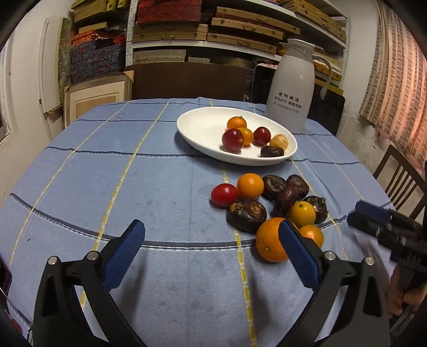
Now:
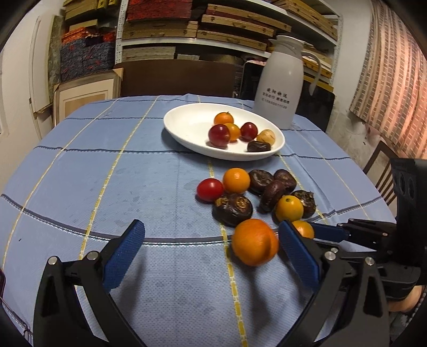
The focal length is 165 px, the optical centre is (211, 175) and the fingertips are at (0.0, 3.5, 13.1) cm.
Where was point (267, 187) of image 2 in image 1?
[280, 193]
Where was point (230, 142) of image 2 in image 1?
[243, 147]
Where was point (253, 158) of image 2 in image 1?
[267, 163]
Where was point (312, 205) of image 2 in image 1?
[324, 211]
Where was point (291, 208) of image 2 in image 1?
[304, 214]
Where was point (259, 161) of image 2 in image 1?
[272, 166]
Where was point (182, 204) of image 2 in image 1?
[196, 208]
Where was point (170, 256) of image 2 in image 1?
[184, 261]
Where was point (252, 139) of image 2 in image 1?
[265, 143]
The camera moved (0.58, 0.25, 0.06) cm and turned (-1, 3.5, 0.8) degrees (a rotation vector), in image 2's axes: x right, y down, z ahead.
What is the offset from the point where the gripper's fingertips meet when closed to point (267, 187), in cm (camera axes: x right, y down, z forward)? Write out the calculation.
Match in image 1: (280, 193)
Lens distortion: small
With the camera's turn undone = (280, 193) rotated by (1, -3.5, -0.8) degrees = (269, 189)
Disparity in x = 269 − 267 = 2 px, too small to triangulate
Depth ≈ 19.4 cm
Right of the camera ≈ 6.9 cm
Down from the camera ≈ 1.5 cm
From the fingertips = (right, down, depth) − fingertips = (6.9, 1.5, 19.4) − (0.0, 3.5, 13.1) = (6.9, -2.0, 6.3) cm
If I closed now, would that point be between the fingertips? no
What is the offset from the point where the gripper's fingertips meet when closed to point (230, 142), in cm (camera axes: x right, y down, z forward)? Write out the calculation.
Match in image 1: (243, 147)
Lens distortion: small
With the camera's turn undone = (243, 147) rotated by (1, -3.5, -0.8) degrees = (232, 144)
Disparity in x = 232 − 230 = 2 px, too small to triangulate
Depth ≈ 32.3 cm
Right of the camera ≈ 3.9 cm
Down from the camera ≈ -6.7 cm
From the fingertips = (right, down, depth) − fingertips = (3.9, -6.7, 32.3) − (0.0, 3.5, 13.1) = (3.9, -10.2, 19.2) cm
If I closed now, would that point be between the fingertips? no
